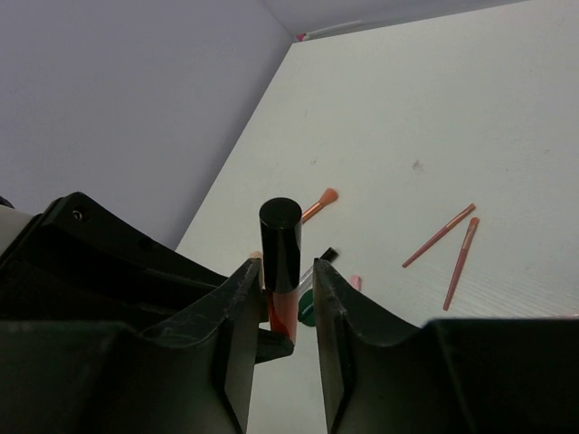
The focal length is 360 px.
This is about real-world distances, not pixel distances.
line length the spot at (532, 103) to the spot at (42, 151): 0.77 meters
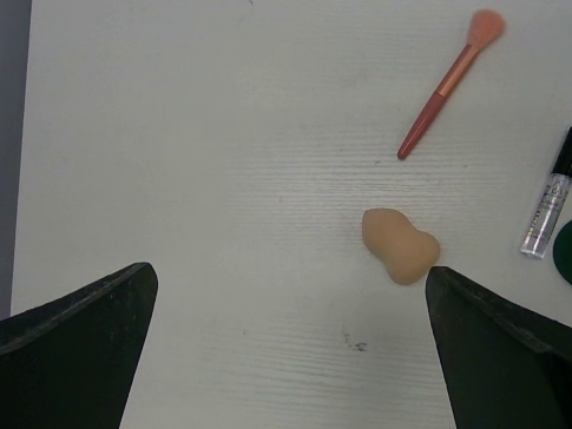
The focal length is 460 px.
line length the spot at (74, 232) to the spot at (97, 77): 0.13 meters
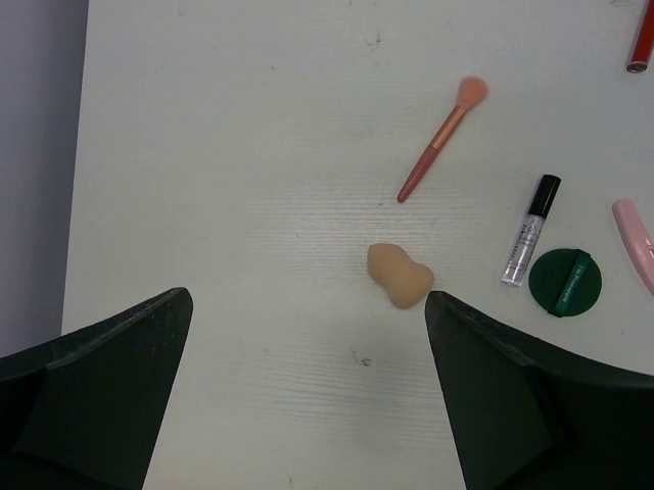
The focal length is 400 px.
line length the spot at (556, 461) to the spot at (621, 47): 0.37 meters
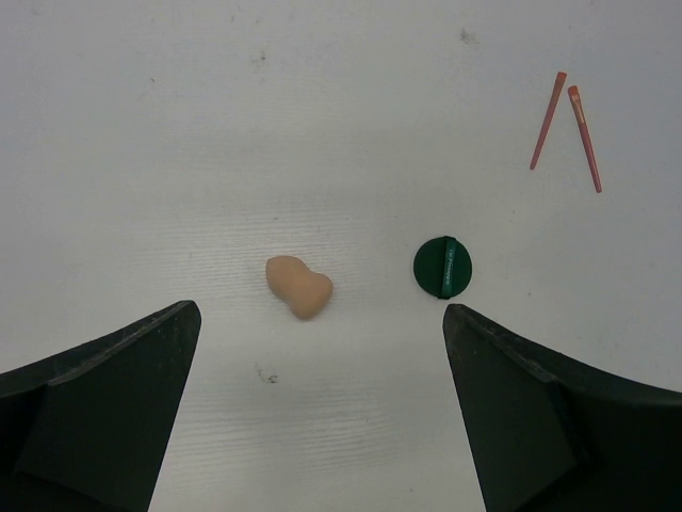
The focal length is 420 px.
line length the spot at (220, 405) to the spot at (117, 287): 0.12 meters
